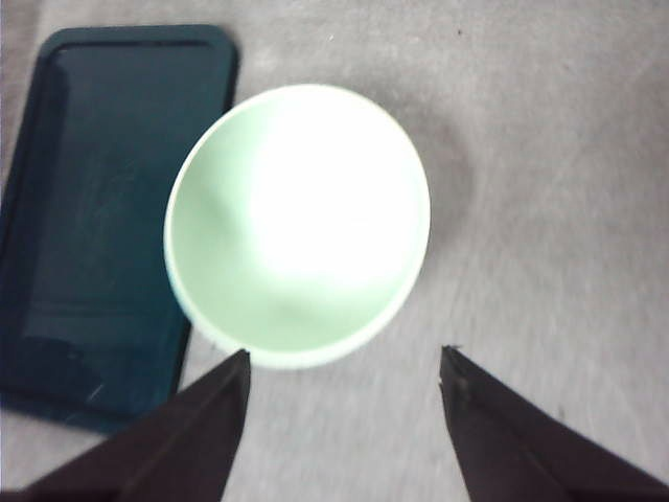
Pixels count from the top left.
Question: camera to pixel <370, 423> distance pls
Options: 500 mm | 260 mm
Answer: 260 mm

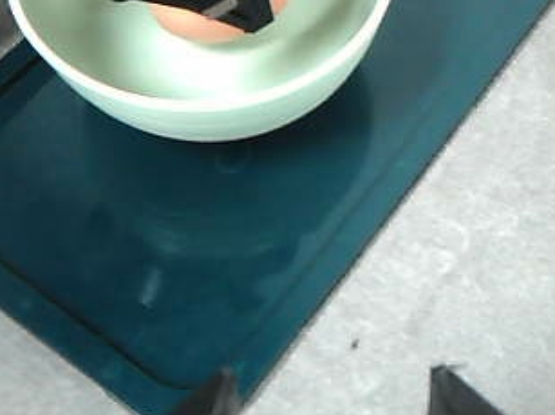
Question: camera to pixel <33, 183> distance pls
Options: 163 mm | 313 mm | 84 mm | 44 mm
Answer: 313 mm

